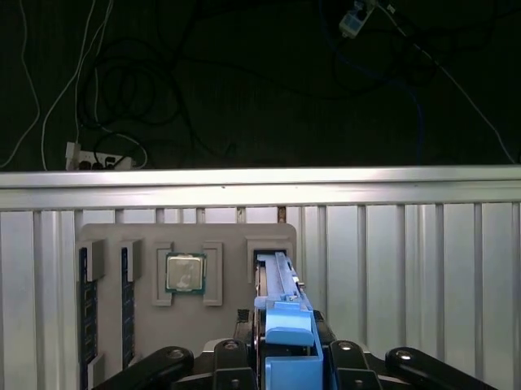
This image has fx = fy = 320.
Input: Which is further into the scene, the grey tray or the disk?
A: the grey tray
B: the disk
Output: A
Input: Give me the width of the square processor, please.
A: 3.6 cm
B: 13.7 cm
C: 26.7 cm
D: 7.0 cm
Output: A
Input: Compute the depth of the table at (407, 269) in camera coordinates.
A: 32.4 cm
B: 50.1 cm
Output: A
